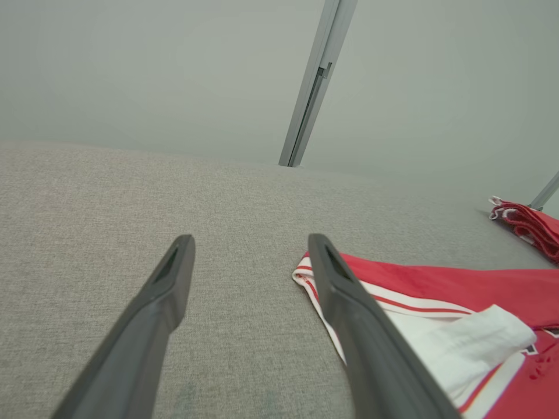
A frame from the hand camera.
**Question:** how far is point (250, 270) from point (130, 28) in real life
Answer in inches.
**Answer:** ~22.1 inches.

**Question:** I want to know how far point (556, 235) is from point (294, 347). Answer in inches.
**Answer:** ~17.0 inches.

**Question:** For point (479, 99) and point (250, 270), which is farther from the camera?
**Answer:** Point (479, 99).

